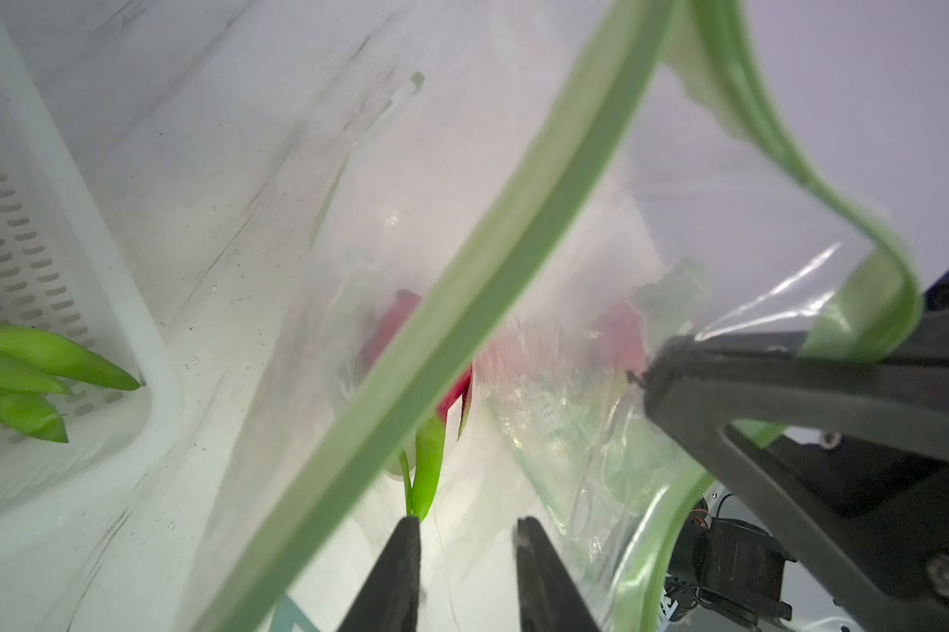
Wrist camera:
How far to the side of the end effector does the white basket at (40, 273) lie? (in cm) Left 28.9 cm
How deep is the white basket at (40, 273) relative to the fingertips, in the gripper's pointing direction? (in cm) 17.5 cm
